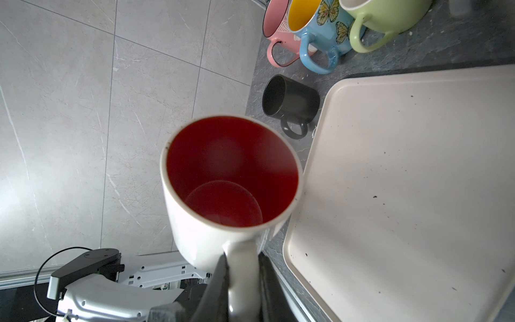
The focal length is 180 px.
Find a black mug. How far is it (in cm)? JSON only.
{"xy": [290, 99], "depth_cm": 35.0}
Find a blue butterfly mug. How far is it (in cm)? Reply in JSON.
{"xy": [319, 21], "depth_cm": 28.0}
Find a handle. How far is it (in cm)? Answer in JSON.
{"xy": [363, 17], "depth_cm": 23.0}
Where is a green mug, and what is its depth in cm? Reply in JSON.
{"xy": [389, 17], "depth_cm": 23.4}
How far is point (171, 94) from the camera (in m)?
0.632
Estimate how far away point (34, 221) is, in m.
0.557
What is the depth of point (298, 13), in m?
0.327
